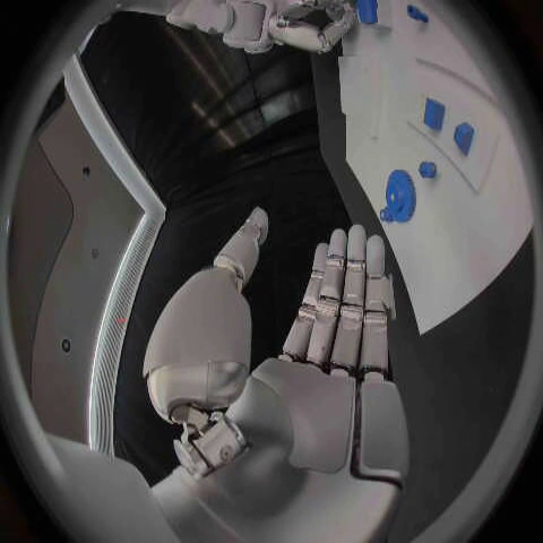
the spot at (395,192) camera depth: 15.6 centimetres
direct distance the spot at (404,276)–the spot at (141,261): 172.2 centimetres
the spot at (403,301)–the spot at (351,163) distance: 28.9 centimetres
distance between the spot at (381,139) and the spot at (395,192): 7.7 centimetres
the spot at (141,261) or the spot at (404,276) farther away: the spot at (141,261)
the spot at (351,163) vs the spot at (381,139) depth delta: 16.0 centimetres
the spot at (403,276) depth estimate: 19.3 centimetres
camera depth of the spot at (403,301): 20.4 centimetres
